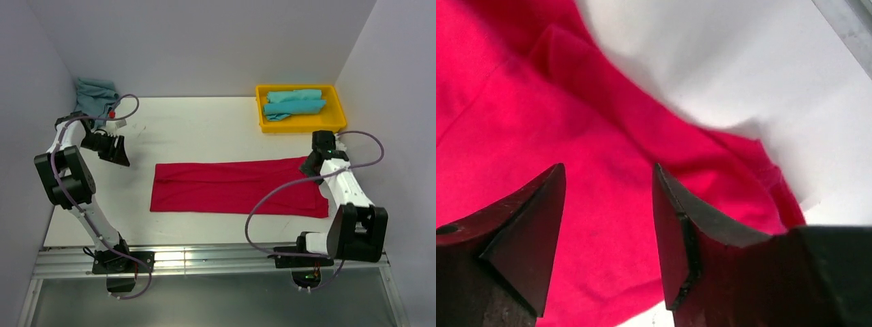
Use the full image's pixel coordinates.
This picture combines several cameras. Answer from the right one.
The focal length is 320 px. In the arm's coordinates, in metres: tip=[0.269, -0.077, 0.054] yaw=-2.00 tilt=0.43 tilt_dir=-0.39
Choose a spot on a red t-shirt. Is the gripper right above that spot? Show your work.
Red t-shirt: at (490, 101)
Spot straight below the gripper: (611, 133)
Offset right in the picture ≈ -0.065 m
Offset up in the picture ≈ 0.022 m
Picture right, in the arm's axes = (cos(yaw), sin(yaw)) = (cos(-2.00), sin(-2.00)) = (-0.416, -0.909)
Picture up, in the arm's axes = (-sin(yaw), cos(yaw)) = (0.909, -0.416)
Move = offset right × picture right + offset up × picture up = -0.065 × (-0.416, -0.909) + 0.022 × (0.909, -0.416) = (0.047, 0.050) m
New position = tip + move = (0.269, -0.077) + (0.047, 0.050) = (0.316, -0.027) m
Length of the move = √(0.047² + 0.050²) = 0.069 m
Lined up (within 0.02 m)? 0.069 ≥ 0.02, so no
